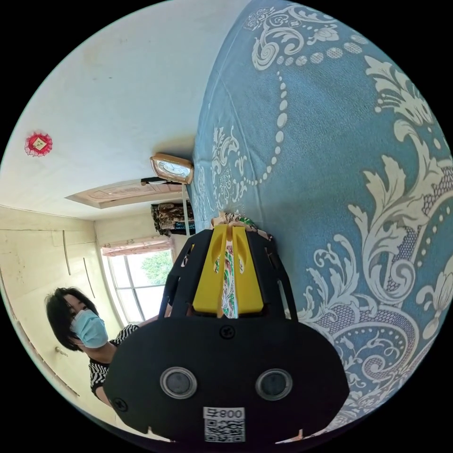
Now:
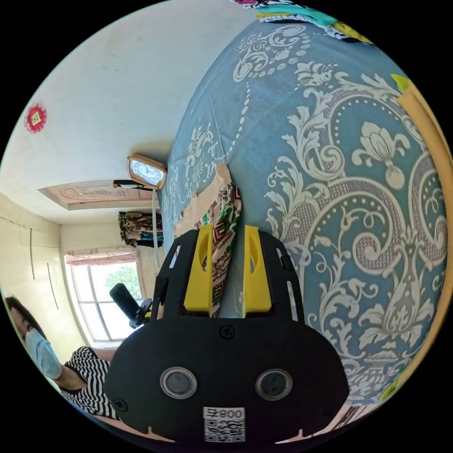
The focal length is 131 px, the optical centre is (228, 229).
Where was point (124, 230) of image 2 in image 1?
[157, 221]
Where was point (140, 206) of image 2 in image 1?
[172, 198]
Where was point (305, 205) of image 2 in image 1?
[346, 310]
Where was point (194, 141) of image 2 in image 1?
[217, 144]
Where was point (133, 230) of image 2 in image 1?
[166, 220]
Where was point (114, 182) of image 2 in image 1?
[142, 180]
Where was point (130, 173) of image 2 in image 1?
[157, 171]
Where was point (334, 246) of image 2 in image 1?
[352, 352]
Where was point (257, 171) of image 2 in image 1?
[302, 235]
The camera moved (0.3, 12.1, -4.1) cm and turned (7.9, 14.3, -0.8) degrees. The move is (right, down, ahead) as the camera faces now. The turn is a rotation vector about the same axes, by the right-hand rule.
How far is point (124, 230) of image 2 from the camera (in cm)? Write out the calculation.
Match in image 1: (157, 221)
Lens distortion: too large to triangulate
Depth by eye: about 226.3 cm
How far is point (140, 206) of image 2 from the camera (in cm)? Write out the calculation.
Match in image 1: (172, 198)
Lens distortion: too large to triangulate
Depth by eye: about 227.0 cm
